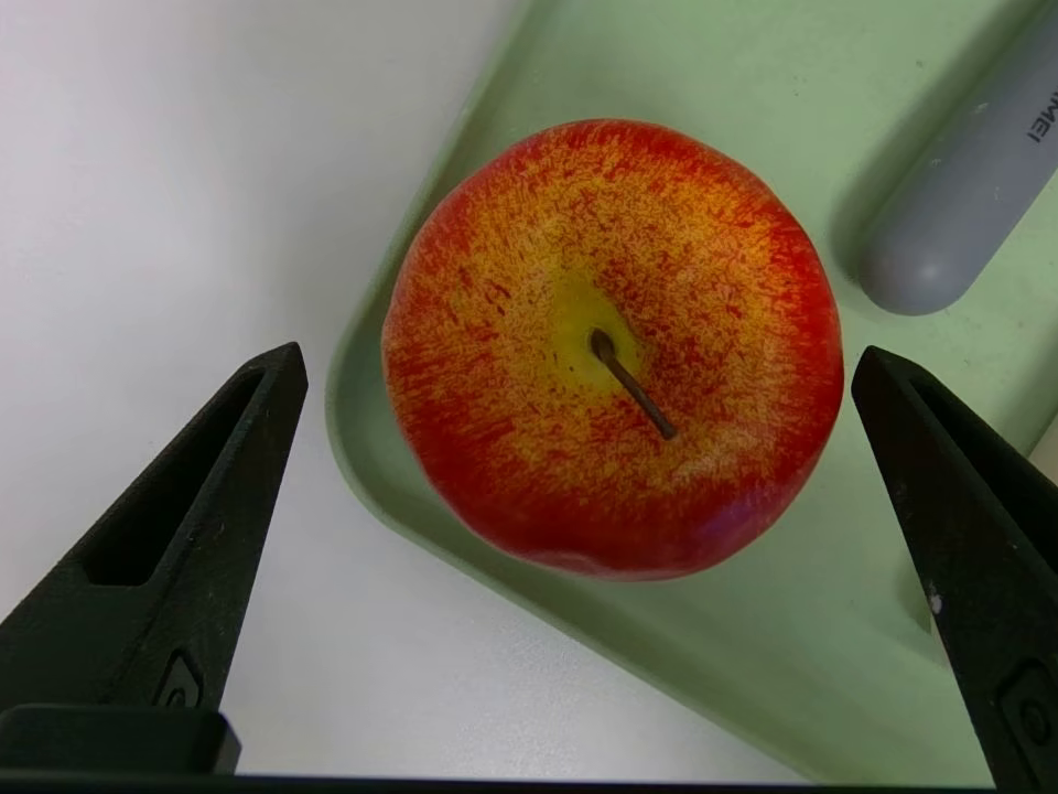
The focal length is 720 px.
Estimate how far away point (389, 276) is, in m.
0.179
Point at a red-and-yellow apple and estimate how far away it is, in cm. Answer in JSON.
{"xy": [614, 347], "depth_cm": 11.3}
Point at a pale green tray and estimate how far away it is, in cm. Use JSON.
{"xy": [796, 663], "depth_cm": 17.5}
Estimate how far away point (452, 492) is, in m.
0.113
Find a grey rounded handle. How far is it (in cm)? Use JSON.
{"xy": [993, 165], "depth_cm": 13.9}
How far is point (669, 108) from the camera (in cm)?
16.5
